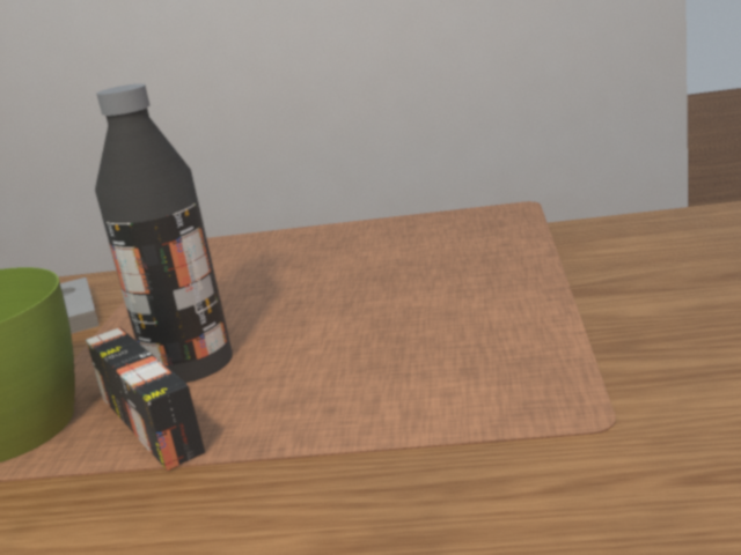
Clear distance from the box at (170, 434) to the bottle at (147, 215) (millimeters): 9 millimeters
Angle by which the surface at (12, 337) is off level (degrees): 88 deg
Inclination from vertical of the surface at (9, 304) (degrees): 5 deg
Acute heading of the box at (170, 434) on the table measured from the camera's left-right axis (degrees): 56 deg
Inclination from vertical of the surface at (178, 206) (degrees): 0 deg
